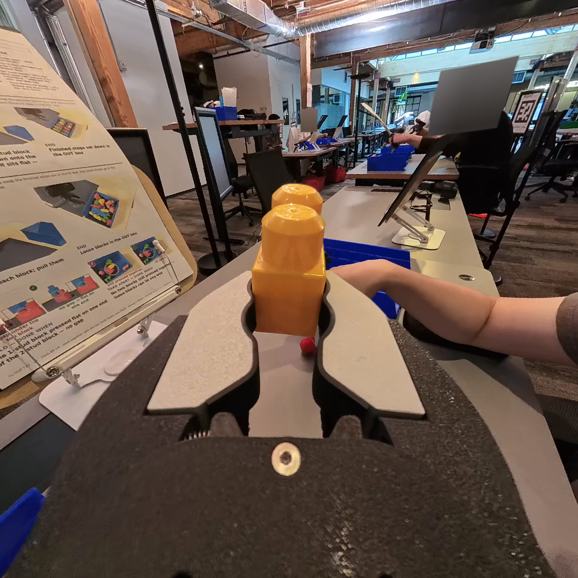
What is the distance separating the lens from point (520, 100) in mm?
2056

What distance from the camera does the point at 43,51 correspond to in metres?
2.78

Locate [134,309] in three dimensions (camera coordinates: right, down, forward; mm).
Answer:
(-240, 32, 376)

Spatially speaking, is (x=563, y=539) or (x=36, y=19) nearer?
(x=563, y=539)

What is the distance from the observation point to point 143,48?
4.07 m

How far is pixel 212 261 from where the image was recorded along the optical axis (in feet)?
7.57

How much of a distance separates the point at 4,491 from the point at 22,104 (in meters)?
0.50

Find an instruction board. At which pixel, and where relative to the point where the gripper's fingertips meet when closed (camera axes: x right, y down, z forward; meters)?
(72, 237), offset (-0.292, -0.061, 0.183)

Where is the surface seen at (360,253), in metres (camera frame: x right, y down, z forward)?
(0.195, -0.096, 0.662)

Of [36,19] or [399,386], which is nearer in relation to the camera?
[399,386]

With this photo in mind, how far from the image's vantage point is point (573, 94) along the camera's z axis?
4586 mm

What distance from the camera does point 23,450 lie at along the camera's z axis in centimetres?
34.8

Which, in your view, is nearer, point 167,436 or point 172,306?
point 167,436

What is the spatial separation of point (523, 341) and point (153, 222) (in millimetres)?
632

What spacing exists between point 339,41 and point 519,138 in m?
4.79

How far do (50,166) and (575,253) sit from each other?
3.45 meters

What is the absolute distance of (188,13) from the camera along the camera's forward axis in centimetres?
409.5

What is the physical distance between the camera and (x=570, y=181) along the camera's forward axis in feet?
12.72

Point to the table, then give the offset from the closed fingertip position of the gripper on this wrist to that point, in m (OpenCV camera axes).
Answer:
(359, 206), offset (0.410, -0.467, 1.256)

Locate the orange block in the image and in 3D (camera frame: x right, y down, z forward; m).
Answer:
(289, 281), at (0.000, -0.003, 0.105)
